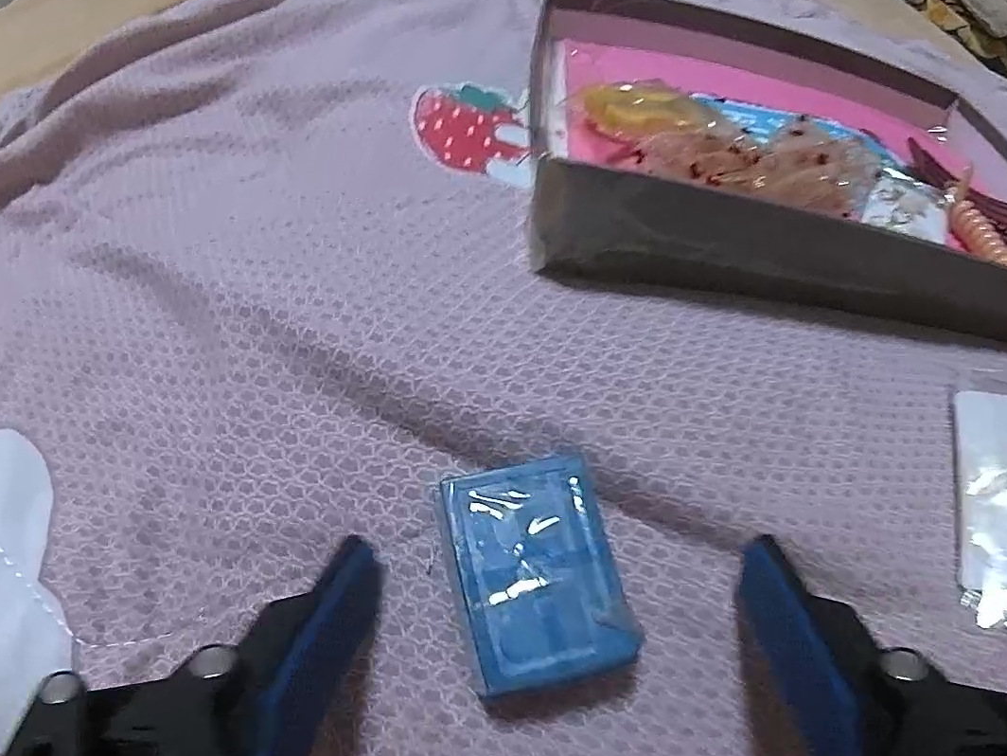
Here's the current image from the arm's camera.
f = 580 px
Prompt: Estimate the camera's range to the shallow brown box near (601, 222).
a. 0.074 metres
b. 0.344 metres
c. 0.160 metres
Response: c. 0.160 metres

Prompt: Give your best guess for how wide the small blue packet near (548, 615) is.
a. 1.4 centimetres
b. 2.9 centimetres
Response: b. 2.9 centimetres

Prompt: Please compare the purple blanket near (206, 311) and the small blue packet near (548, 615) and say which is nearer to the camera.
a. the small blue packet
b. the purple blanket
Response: a. the small blue packet

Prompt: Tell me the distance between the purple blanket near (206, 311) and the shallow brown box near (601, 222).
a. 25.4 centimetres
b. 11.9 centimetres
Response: b. 11.9 centimetres

